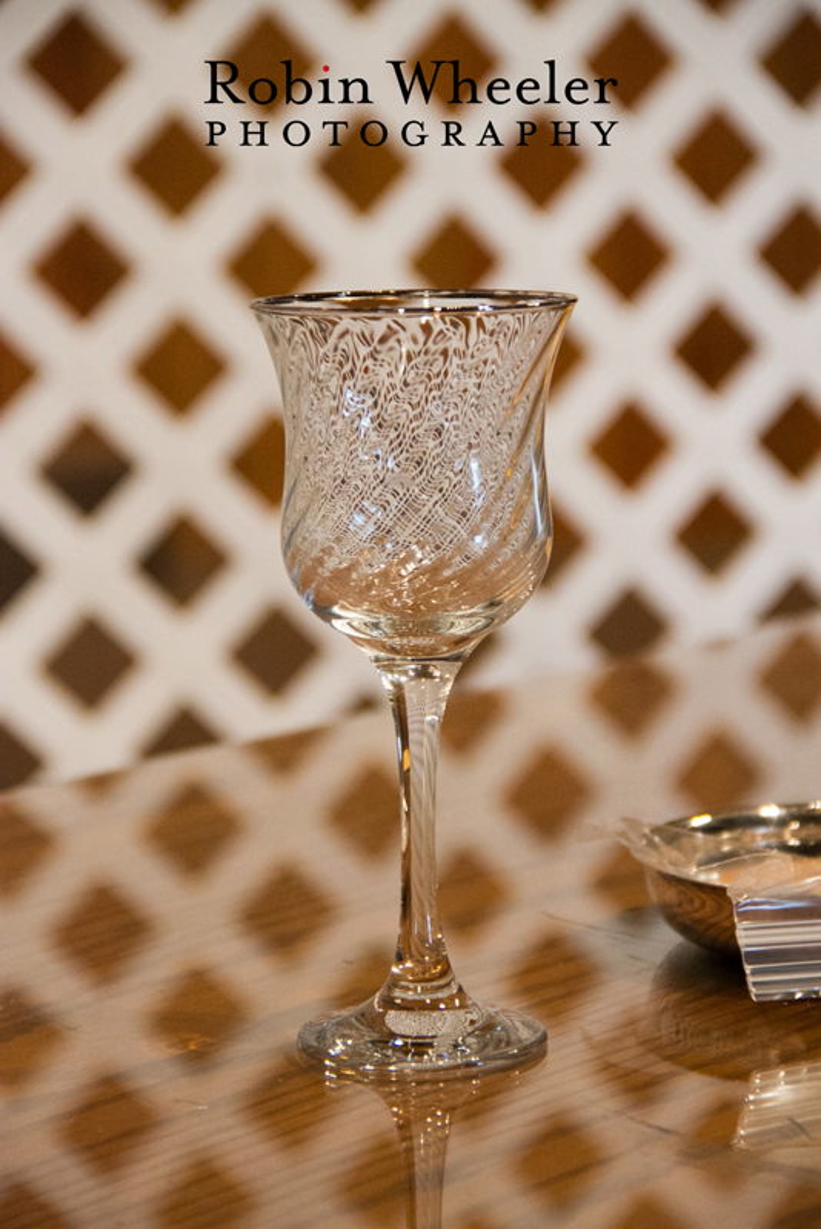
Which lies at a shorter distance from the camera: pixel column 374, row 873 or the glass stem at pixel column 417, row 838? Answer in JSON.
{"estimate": "glass stem at pixel column 417, row 838"}
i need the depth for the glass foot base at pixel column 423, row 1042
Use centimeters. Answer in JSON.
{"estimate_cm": 57.1}
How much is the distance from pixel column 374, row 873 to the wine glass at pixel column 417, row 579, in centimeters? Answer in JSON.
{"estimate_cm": 16.5}
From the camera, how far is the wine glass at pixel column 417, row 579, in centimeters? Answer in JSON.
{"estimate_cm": 56.3}
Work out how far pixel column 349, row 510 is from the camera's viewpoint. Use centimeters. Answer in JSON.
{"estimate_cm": 56.3}
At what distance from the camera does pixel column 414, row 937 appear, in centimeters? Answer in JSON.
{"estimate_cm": 58.8}
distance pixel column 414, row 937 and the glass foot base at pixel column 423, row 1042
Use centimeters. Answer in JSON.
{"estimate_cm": 2.8}
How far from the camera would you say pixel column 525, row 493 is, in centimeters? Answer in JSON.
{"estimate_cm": 57.7}
